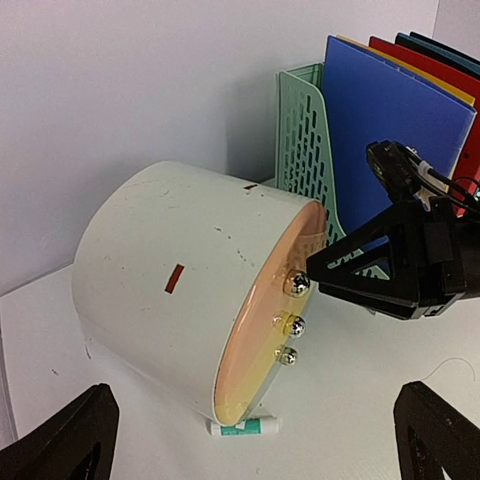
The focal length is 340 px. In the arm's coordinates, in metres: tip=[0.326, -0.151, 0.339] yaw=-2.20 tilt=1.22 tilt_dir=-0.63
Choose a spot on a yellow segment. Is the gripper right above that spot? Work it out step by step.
Yellow segment: at (450, 89)
Going straight down, the gripper lands at: (257, 478)
Error right in the picture ~ 0.204 m
Error up in the picture ~ 0.288 m
Picture right, in the arm's axes = (cos(yaw), sin(yaw)) = (cos(-2.20), sin(-2.20)) = (-0.589, -0.808)
Picture up, in the arm's axes = (-sin(yaw), cos(yaw)) = (0.808, -0.589)
Move = error right * picture right + error up * picture up = 0.204 * (-0.589, -0.808) + 0.288 * (0.808, -0.589) = (0.113, -0.334) m
Goal = tip + move = (0.326, -0.151) + (0.113, -0.334) = (0.439, -0.485) m
Length of the move = sqrt(0.113**2 + (-0.334)**2) = 0.353 m
Lined up (within 0.02 m)? 0.353 >= 0.02, so no
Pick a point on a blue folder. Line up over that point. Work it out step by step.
Blue folder: at (377, 102)
Going straight down, the gripper lands at: (257, 478)
Error right in the picture ~ 0.144 m
Error up in the picture ~ 0.344 m
Picture right, in the arm's axes = (cos(yaw), sin(yaw)) = (cos(-2.20), sin(-2.20)) = (-0.589, -0.808)
Picture up, in the arm's axes = (-sin(yaw), cos(yaw)) = (0.808, -0.589)
Move = error right * picture right + error up * picture up = 0.144 * (-0.589, -0.808) + 0.344 * (0.808, -0.589) = (0.193, -0.319) m
Goal = tip + move = (0.326, -0.151) + (0.193, -0.319) = (0.519, -0.470) m
Length of the move = sqrt(0.193**2 + (-0.319)**2) = 0.373 m
Lined up before the move (within 0.02 m)? 0.373 >= 0.02, so no
